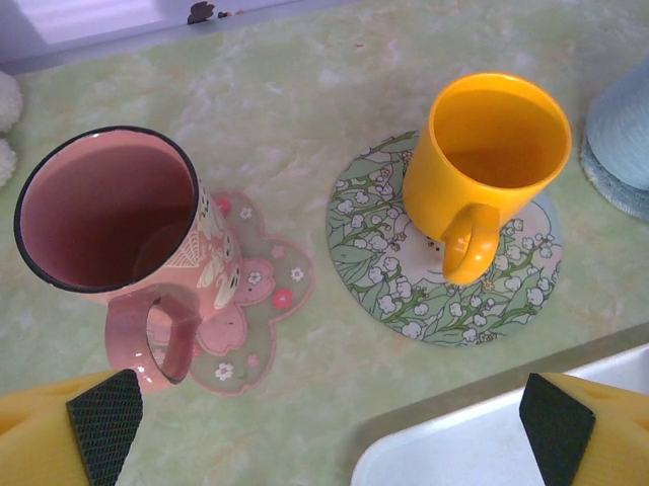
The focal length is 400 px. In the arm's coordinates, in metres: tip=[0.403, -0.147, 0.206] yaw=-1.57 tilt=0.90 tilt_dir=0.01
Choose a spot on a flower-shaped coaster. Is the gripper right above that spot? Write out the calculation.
Flower-shaped coaster: at (235, 341)
Going straight down, the gripper lands at: (330, 393)
Gap right in the image ≈ -0.067 m
Gap up in the image ≈ 0.033 m
Image right, in the arm's axes = (cos(yaw), sin(yaw)) = (cos(-1.57), sin(-1.57)) = (0.001, -1.000)
Image up, in the arm's axes = (-sin(yaw), cos(yaw)) = (1.000, 0.001)
Move = gap right × image right + gap up × image up = -0.067 × (0.001, -1.000) + 0.033 × (1.000, 0.001) = (0.033, 0.067) m
Target = tip + move = (0.403, -0.147) + (0.033, 0.067) = (0.436, -0.080) m
Length of the move = √(0.033² + 0.067²) = 0.075 m
Lined up (within 0.02 m)? 0.075 ≥ 0.02, so no
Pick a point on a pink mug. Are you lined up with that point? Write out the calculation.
Pink mug: at (118, 223)
Going straight down, the gripper lands at: (330, 393)
Gap right in the image ≈ -0.137 m
Gap up in the image ≈ 0.097 m
Image right, in the arm's axes = (cos(yaw), sin(yaw)) = (cos(-1.57), sin(-1.57)) = (0.001, -1.000)
Image up, in the arm's axes = (-sin(yaw), cos(yaw)) = (1.000, 0.001)
Move = gap right × image right + gap up × image up = -0.137 × (0.001, -1.000) + 0.097 × (1.000, 0.001) = (0.097, 0.137) m
Target = tip + move = (0.403, -0.147) + (0.097, 0.137) = (0.500, -0.010) m
Length of the move = √(0.097² + 0.137²) = 0.168 m
Lined up (within 0.02 m)? 0.168 ≥ 0.02, so no
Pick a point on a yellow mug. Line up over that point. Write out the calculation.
Yellow mug: at (494, 142)
Going straight down, the gripper lands at: (330, 393)
Gap right in the image ≈ 0.114 m
Gap up in the image ≈ 0.167 m
Image right, in the arm's axes = (cos(yaw), sin(yaw)) = (cos(-1.57), sin(-1.57)) = (0.001, -1.000)
Image up, in the arm's axes = (-sin(yaw), cos(yaw)) = (1.000, 0.001)
Move = gap right × image right + gap up × image up = 0.114 × (0.001, -1.000) + 0.167 × (1.000, 0.001) = (0.167, -0.114) m
Target = tip + move = (0.403, -0.147) + (0.167, -0.114) = (0.570, -0.261) m
Length of the move = √(0.167² + (-0.114)²) = 0.202 m
Lined up to begin with (within 0.02 m)? 0.202 ≥ 0.02, so no
